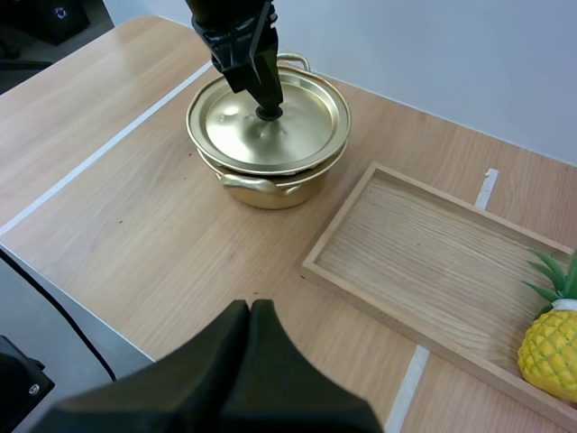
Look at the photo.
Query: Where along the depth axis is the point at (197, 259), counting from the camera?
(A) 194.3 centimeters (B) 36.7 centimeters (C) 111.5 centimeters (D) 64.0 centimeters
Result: B
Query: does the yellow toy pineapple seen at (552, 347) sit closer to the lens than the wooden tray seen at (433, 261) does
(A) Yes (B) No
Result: A
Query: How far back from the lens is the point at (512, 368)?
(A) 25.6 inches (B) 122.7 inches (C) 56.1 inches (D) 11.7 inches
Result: D
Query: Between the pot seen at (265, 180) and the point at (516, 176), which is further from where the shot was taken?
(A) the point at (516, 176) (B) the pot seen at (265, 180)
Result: A
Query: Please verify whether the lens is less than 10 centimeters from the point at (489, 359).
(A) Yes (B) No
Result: B
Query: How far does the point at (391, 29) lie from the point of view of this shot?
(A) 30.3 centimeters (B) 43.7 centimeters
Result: B
